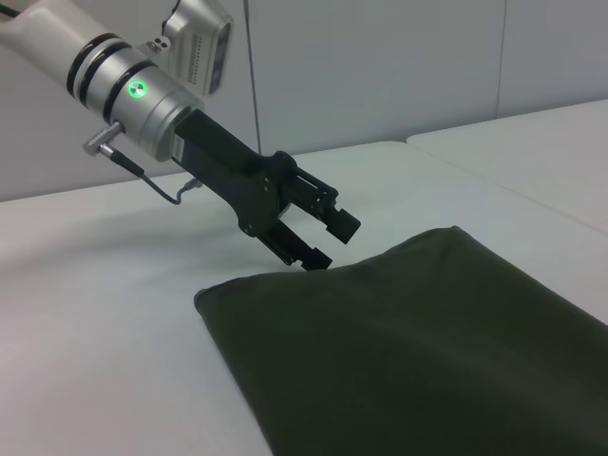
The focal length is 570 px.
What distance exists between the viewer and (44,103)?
0.671 metres

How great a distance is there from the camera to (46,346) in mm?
419

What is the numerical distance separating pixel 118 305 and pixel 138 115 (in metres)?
0.153

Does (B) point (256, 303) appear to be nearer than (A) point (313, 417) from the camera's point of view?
No

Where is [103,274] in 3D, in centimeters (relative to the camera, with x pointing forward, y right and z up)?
(51.3, -18.3, -4.0)

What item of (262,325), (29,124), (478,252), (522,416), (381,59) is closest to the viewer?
(522,416)

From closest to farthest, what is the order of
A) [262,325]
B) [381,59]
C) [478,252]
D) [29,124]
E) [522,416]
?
[522,416]
[262,325]
[478,252]
[29,124]
[381,59]

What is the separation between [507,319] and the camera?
1.325 ft

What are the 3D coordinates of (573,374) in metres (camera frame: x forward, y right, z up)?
(0.349, 0.158, -0.087)

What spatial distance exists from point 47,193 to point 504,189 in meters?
0.542

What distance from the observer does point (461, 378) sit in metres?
0.345

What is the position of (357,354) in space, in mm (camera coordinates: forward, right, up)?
(374, 31, -81)

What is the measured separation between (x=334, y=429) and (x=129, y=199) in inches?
17.70

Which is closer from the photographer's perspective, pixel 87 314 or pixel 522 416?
pixel 522 416

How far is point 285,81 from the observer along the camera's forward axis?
76.4 cm

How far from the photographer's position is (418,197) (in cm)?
63.3

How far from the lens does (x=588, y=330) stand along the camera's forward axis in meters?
0.387

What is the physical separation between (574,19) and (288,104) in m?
0.476

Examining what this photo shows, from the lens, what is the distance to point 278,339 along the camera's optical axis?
0.397 m

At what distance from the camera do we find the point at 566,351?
370 mm

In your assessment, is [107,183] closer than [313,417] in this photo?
No

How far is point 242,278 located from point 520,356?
0.223 meters

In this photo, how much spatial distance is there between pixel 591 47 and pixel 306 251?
27.73 inches
